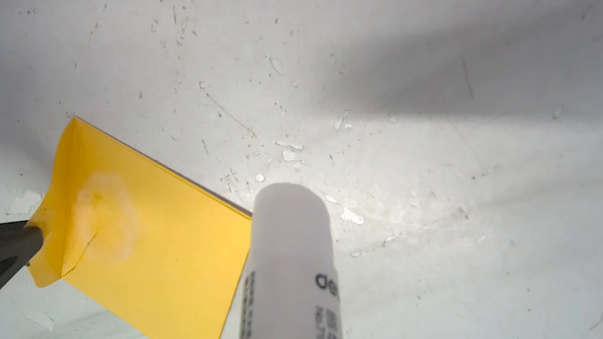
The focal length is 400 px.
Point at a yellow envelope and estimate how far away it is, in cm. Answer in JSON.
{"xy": [145, 240], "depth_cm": 21.9}
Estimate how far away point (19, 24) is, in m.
0.202
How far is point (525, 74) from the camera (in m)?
0.132
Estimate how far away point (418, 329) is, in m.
0.178
